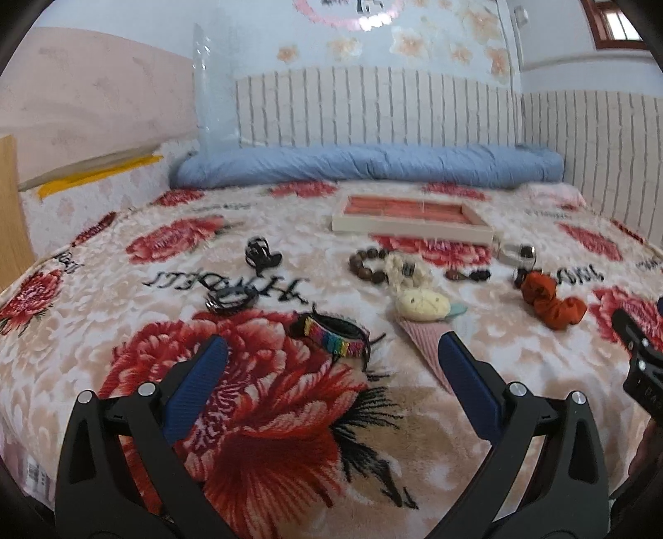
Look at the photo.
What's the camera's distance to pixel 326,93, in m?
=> 1.209 meters
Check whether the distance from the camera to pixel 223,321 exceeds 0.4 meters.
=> no
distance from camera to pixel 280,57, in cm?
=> 109.6 centimeters
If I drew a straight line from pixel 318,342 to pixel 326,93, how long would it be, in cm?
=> 141.8 centimeters
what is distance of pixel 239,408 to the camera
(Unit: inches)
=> 6.3 inches
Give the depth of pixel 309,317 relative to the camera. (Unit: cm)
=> 23.9 centimeters
